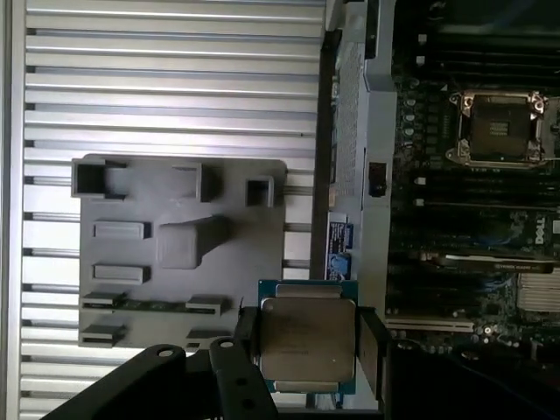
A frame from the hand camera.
Input: Judge whether the spot at pixel (310, 202) lies more than 60 cm away from the camera. Format: JSON
Output: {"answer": false}
Input: Which of the spot at pixel (444, 135) or the spot at pixel (366, 286) is the shorter distance from the camera? Format: JSON
Output: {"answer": "spot at pixel (366, 286)"}
Input: What's the depth of the spot at pixel (111, 95) in this frame, in centimetres? Format: JSON
Output: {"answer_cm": 37.0}
Input: I need the actual distance from the spot at pixel (52, 246) to the spot at pixel (366, 286), not the on-screen one. In centimetres, please. Format: JSON
Output: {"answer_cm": 35.2}
Input: Depth reading at the spot at pixel (343, 102), in centimetres? Format: JSON
Output: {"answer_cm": 28.7}
